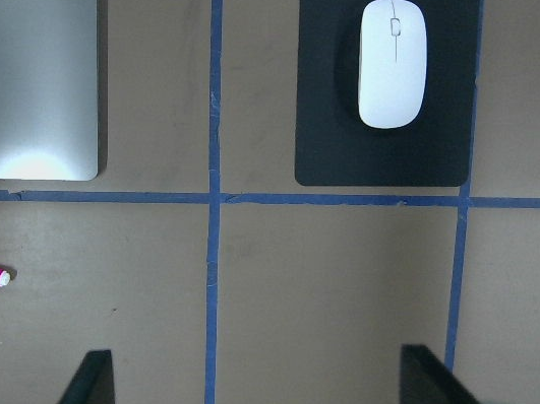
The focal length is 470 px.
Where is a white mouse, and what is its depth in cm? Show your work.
Position in the image: (394, 30)
Edge pixels: (359, 62), (426, 65)
Apparent size = √((426 - 359)² + (65 - 62)²) = 67 px
True size ≈ 5.8 cm
Depth = focal length · true size / apparent size = 470 · 5.8 / 67 = 40.7 cm
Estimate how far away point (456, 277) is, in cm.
45.9
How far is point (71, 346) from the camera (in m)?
0.460
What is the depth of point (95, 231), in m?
0.445
